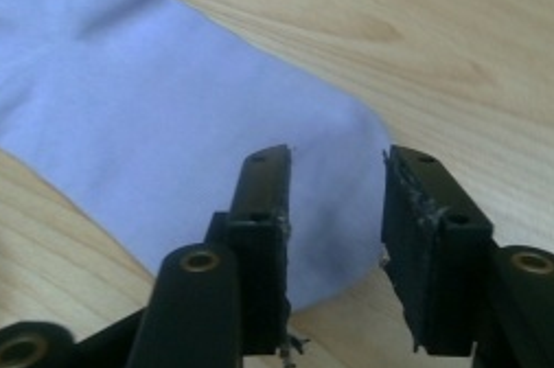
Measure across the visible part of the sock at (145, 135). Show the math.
Physical size ≈ 8.3 cm
Opposite edges: (90, 216), (220, 26)
Size in pixels = sqrt((220 - 90)^2 + (216 - 26)^2) = 230 px
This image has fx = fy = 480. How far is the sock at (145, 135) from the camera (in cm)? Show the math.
Depth = focal length * physical size / size in pixels = 480 * 8.3 / 230 = 17.3 cm
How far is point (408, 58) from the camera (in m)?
0.177
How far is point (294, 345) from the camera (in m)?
0.142
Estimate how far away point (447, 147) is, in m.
0.165
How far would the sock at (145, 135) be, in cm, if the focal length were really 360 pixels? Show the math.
Depth = focal length * physical size / size in pixels = 360 * 8.3 / 230 = 13.0 cm
